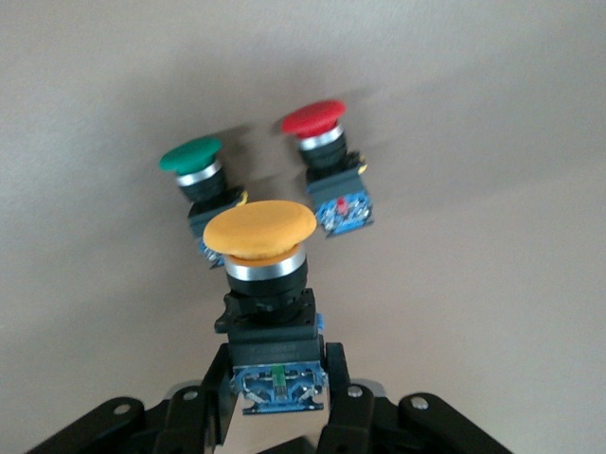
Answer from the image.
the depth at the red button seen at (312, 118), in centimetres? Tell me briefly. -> In camera coordinates, the red button seen at (312, 118) has a depth of 20.3 centimetres.
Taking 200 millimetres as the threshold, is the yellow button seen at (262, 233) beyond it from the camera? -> No
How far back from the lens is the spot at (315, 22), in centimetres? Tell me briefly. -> The spot at (315, 22) has a depth from the camera of 20.6 centimetres.
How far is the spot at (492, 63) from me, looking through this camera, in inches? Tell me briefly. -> From the lens, the spot at (492, 63) is about 8.5 inches away.
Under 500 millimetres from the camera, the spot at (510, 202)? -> Yes
